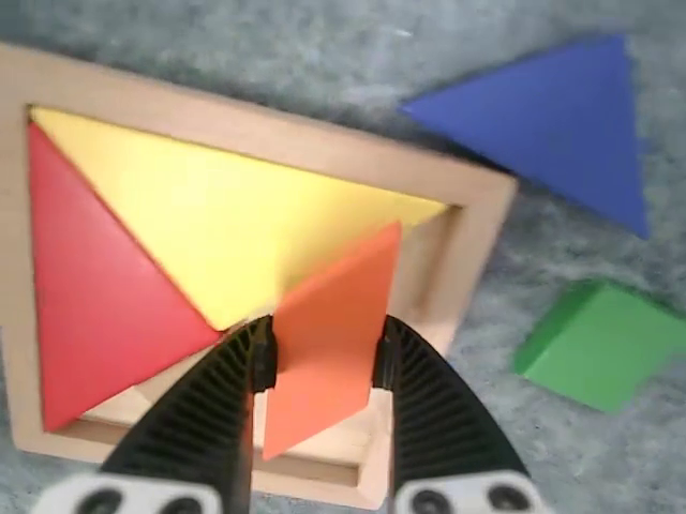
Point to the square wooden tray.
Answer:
(322, 145)

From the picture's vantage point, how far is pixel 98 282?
0.132 m

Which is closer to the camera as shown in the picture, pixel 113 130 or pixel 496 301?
pixel 113 130

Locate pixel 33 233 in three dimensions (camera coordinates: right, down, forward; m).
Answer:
(-0.078, -0.004, 0.126)

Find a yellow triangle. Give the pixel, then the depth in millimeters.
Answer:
(236, 209), 124 millimeters

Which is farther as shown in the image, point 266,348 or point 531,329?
point 531,329

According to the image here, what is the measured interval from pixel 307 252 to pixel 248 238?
0.62 inches

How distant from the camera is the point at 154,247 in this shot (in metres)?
0.129

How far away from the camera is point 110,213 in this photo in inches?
4.89

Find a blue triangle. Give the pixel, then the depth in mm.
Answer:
[557,112], 114 mm

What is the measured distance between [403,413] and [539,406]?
8.6cm

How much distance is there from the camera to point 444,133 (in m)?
0.119

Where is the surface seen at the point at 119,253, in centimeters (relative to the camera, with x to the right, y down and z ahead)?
(-5.7, 0.1, 12.8)

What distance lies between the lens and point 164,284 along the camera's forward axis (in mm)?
133

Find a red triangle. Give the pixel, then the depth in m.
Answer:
(90, 277), 0.131 m

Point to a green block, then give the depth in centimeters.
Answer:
(600, 343), 14.0 centimeters

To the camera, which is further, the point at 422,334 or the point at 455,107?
the point at 422,334

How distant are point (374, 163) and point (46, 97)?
77mm

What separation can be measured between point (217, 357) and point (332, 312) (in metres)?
0.029

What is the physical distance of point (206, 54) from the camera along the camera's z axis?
0.395 ft

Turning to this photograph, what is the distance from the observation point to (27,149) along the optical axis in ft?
0.382

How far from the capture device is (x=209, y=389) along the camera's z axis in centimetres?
9.8
